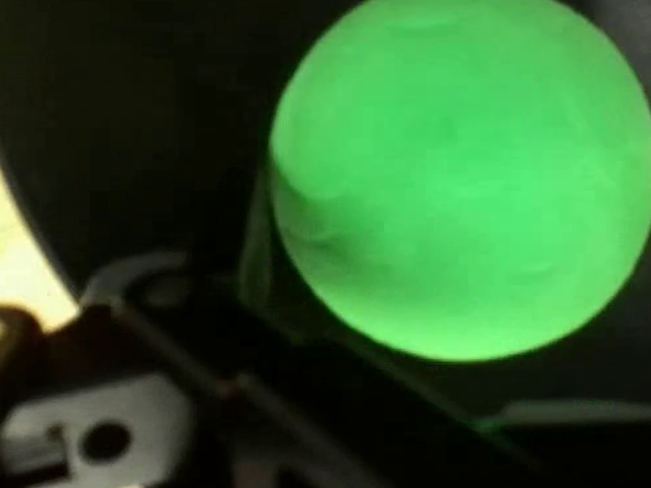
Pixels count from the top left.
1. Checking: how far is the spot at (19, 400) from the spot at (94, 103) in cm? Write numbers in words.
Four centimetres
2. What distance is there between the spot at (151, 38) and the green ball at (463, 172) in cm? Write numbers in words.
Five centimetres
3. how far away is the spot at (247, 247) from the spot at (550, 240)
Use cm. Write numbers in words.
Four centimetres
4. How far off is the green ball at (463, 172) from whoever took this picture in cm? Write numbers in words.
Thirteen centimetres
